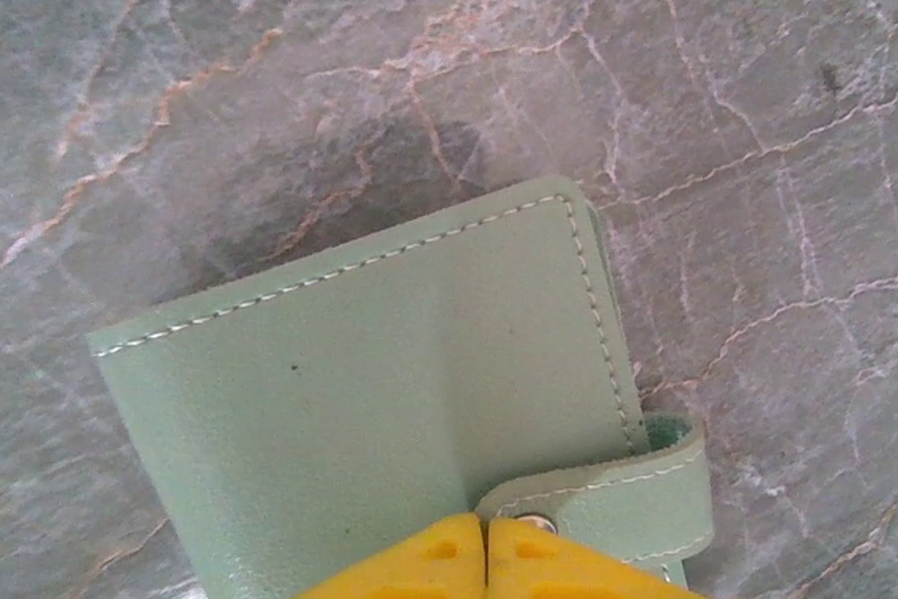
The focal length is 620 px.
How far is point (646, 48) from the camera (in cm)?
10.2
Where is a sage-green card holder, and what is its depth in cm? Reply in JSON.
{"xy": [408, 375], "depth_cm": 9.4}
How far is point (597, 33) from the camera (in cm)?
10.0
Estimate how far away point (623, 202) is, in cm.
10.6
